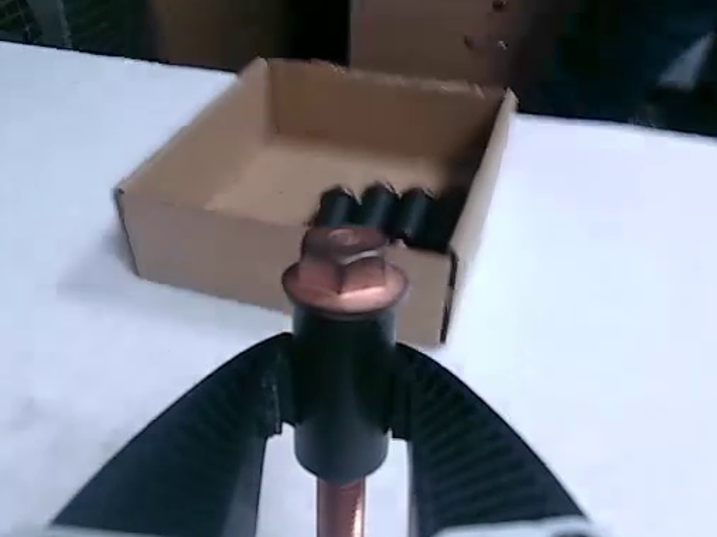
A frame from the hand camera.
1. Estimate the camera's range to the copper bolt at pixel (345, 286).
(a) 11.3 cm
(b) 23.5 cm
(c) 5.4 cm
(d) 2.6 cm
a
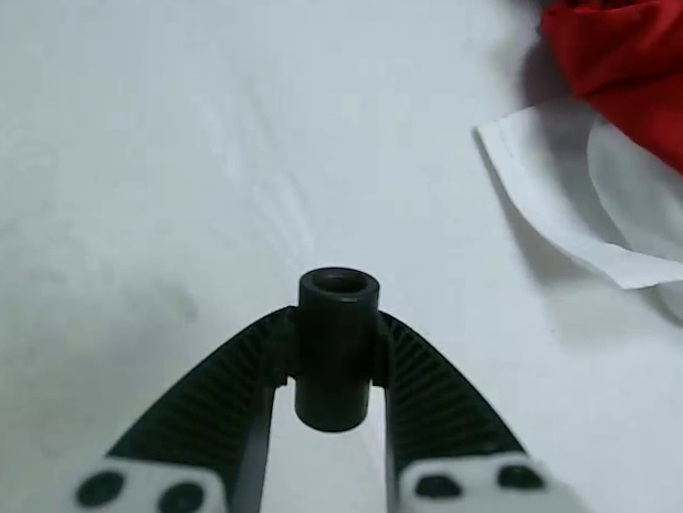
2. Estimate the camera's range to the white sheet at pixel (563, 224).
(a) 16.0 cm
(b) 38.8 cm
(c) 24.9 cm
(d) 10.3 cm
c
